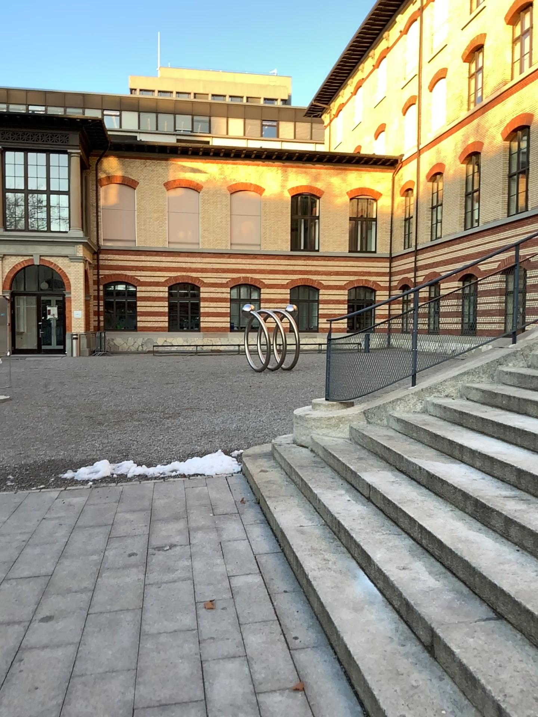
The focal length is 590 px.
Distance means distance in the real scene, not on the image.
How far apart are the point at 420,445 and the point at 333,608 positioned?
6.68 feet

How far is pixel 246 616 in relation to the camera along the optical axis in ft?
10.6

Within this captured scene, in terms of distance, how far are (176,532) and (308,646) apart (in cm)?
170

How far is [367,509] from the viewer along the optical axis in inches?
157

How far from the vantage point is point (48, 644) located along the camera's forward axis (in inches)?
118

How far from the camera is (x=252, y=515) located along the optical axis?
469 centimetres

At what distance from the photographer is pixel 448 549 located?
10.3 ft

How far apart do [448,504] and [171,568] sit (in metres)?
1.82

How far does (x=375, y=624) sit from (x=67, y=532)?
97.7 inches

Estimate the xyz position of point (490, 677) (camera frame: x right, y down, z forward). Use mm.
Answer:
(818, 1204, 2188)

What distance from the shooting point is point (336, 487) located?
4.58 meters

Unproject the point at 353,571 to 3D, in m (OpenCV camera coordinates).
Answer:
(0.49, 1.28, 3.44)

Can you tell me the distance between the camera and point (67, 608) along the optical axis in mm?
3357

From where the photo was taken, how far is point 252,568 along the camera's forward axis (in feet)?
12.5

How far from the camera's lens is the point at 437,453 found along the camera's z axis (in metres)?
4.49

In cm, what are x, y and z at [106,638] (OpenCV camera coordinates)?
(-83, 148, 305)
